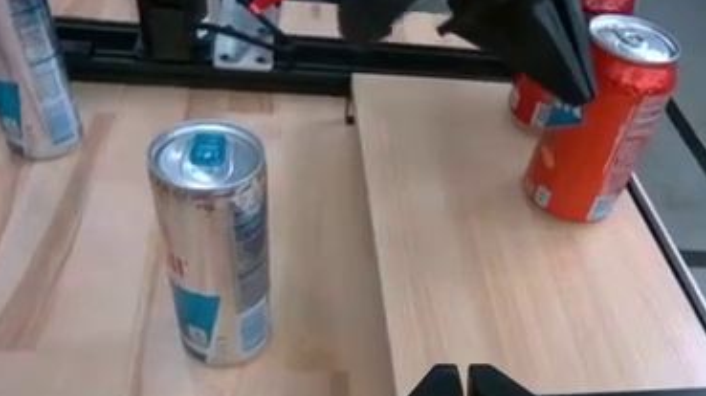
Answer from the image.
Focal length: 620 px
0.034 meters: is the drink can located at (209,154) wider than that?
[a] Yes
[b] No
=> [a] Yes
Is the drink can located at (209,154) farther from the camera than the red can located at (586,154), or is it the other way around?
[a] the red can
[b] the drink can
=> [a] the red can
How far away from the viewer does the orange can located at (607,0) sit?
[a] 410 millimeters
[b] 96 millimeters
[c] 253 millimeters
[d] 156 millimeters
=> [a] 410 millimeters
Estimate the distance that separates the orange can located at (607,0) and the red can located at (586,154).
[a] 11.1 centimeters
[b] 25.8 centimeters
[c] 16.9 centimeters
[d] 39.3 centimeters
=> [a] 11.1 centimeters
